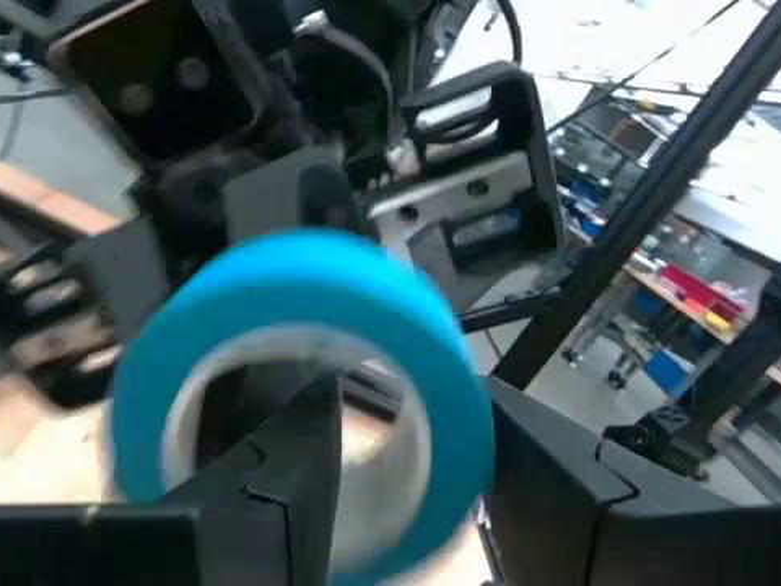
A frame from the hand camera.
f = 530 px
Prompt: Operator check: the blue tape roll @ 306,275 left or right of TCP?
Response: Left.

